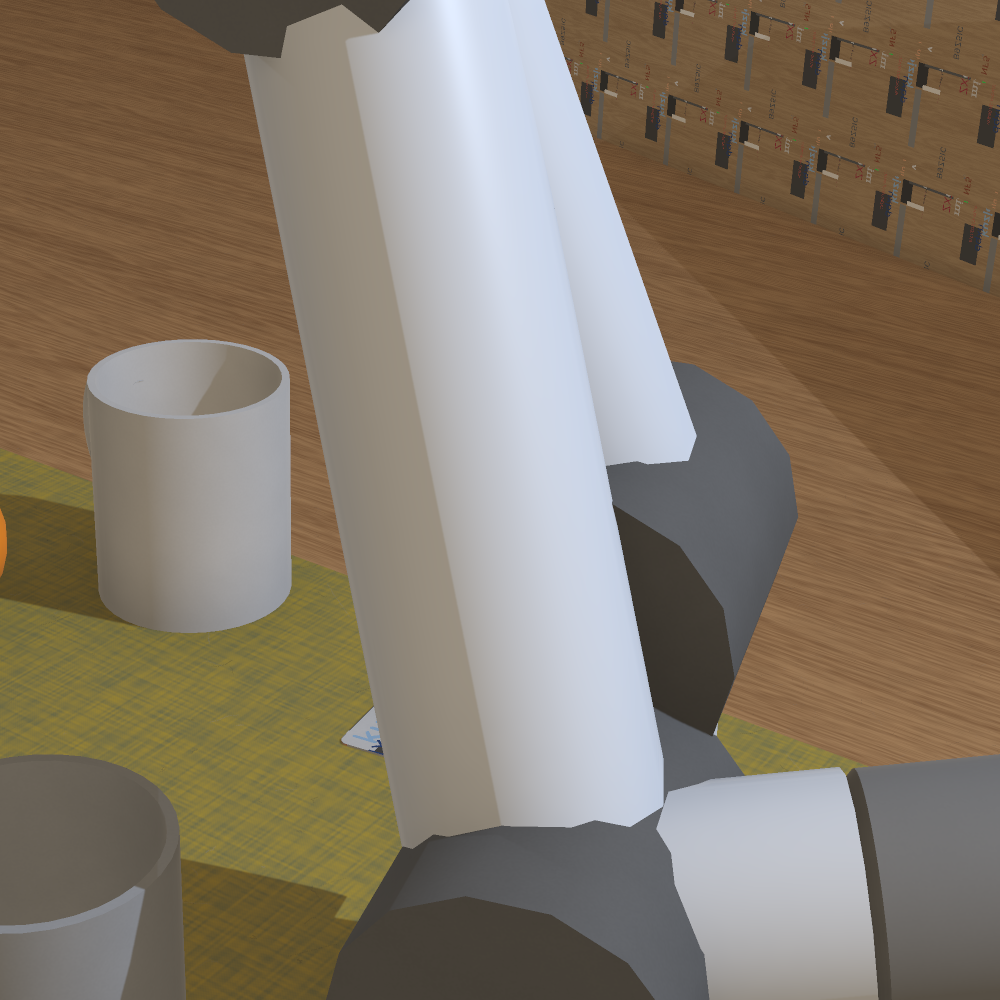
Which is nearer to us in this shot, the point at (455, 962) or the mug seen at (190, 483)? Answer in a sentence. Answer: Between the point at (455, 962) and the mug seen at (190, 483), the one closer to the camera is the point at (455, 962).
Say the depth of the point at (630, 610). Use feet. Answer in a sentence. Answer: From the viewpoint of this photo, the point at (630, 610) is 1.6 ft away.
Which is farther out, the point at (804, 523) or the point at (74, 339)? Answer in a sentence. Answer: Checking the point at (804, 523) against the point at (74, 339), the farther from the camera turns out to be the point at (74, 339).
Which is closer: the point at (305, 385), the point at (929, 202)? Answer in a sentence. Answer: Checking the point at (305, 385) against the point at (929, 202), the one with less depth is the point at (305, 385).
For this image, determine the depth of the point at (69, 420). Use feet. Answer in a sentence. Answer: Measured from the camera, the point at (69, 420) is 9.0 ft away.
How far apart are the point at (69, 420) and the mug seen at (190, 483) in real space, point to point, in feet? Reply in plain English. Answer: Straight-line distance, the point at (69, 420) to the mug seen at (190, 483): 6.7 ft.
